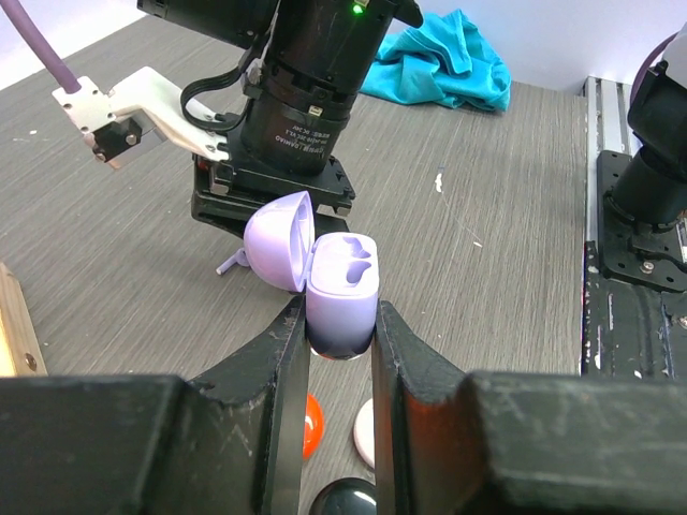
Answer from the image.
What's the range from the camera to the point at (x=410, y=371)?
8.3cm
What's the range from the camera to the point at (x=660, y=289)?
36.2cm
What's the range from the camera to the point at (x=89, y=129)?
21.0cm
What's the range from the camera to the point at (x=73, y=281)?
34.1cm
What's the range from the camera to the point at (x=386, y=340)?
10.2cm
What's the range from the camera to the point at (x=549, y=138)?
51.6cm
